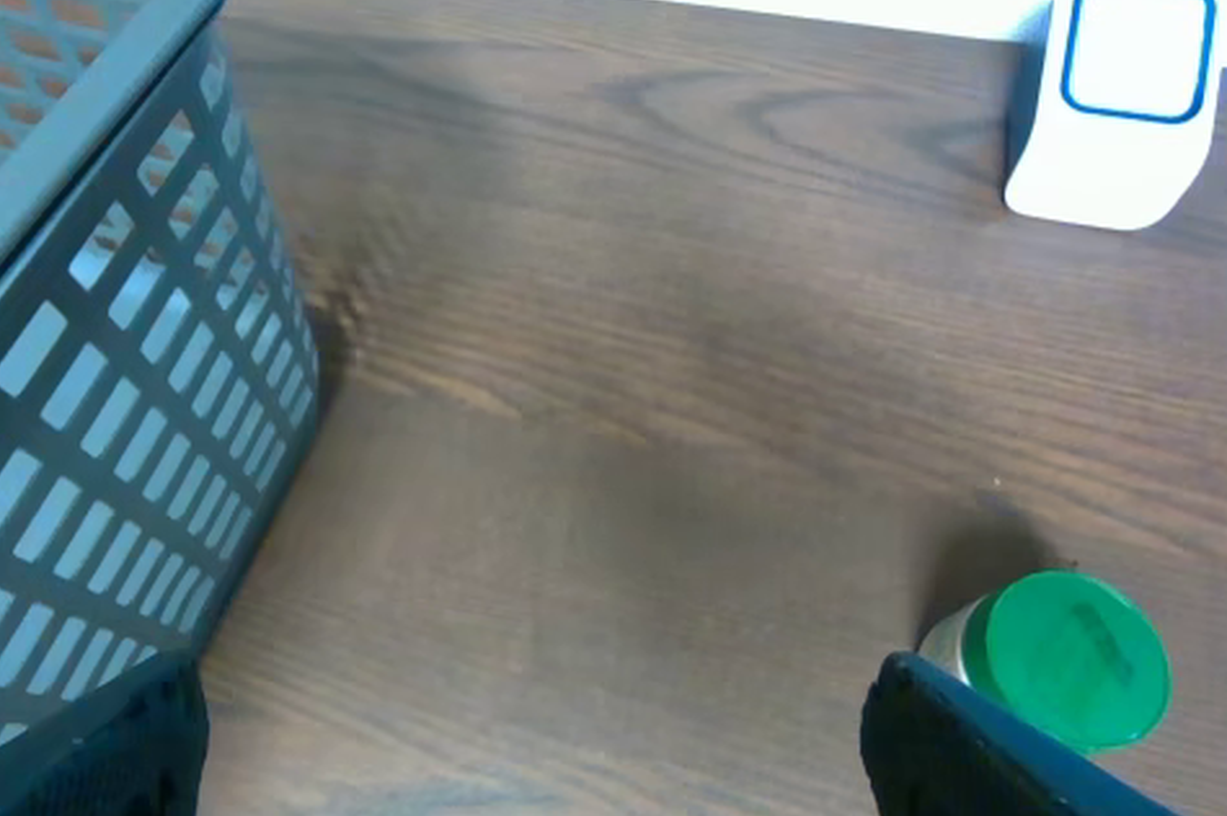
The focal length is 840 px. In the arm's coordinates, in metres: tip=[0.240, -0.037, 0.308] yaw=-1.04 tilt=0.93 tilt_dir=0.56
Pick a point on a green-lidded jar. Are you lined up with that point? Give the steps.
Green-lidded jar: pixel (1052, 646)
Going straight down, the gripper lands at: (552, 801)
Offset right in the image ≈ 0.193 m
Offset up in the image ≈ 0.052 m
Image right, in the arm's axes = (cos(yaw), sin(yaw)) = (cos(-1.04), sin(-1.04)) = (0.506, -0.862)
Image up, in the arm's axes = (-sin(yaw), cos(yaw)) = (0.862, 0.506)
Move = offset right × image right + offset up × image up = 0.193 × (0.506, -0.862) + 0.052 × (0.862, 0.506) = (0.142, -0.140) m
Goal = tip + move = (0.240, -0.037) + (0.142, -0.140) = (0.382, -0.177) m
Distance to move = √(0.142² + (-0.140)²) = 0.199 m
Lined up (within 0.02 m)? 0.199 ≥ 0.02, so no
